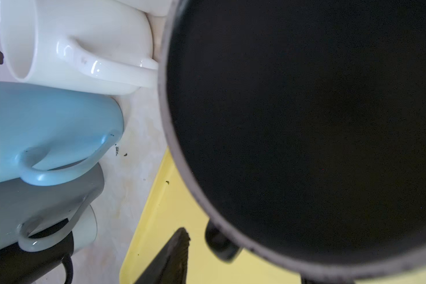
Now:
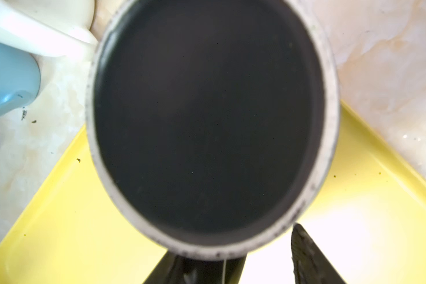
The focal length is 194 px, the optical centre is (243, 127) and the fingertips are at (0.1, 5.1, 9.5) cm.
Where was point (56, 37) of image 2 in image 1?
[130, 71]
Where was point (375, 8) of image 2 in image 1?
out of view
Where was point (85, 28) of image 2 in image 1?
[149, 57]
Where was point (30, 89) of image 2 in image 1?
[118, 127]
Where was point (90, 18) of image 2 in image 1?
[151, 48]
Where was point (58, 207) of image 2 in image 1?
[159, 227]
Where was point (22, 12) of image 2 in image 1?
[102, 57]
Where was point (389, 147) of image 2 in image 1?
out of view
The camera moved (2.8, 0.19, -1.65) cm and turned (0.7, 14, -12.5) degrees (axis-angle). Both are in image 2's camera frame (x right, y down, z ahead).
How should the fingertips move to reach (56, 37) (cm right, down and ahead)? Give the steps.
Same point in image 1: (130, 71)
Lens distortion: small
Corrected for the turn = (130, 71) rotated by (-0.7, -14, 12.5) degrees = (75, 30)
Disparity in x = 75 - 56 = 19 px
Pixels from centre = 75 - 243 = -168 px
Depth = (focal length * move right - pixels from centre * move ahead) / disparity = (194 * 2.8 - (-168) * (-1.65)) / 19 = (543.2 - 277.2) / 19 = 266 / 19 = 14.0 cm
Right of the camera: about -13.5 cm
Down from the camera: about -6.1 cm
Offset = (right, down, depth) - fingertips = (-13.5, -6.1, 14.0) - (0.1, 5.1, 9.5) = (-13.6, -11.2, 4.5) cm
Is that point where the fingertips would close? no
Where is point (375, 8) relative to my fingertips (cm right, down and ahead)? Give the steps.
Same point in image 1: out of view, so can't triangulate
Depth by eye: about 12.9 cm
Right of the camera: about 8.9 cm
Down from the camera: about -7.4 cm
Offset = (right, down, depth) - fingertips = (8.9, -7.4, 12.9) - (0.1, 5.1, 9.5) = (8.8, -12.5, 3.4) cm
Is that point where the fingertips would close? no
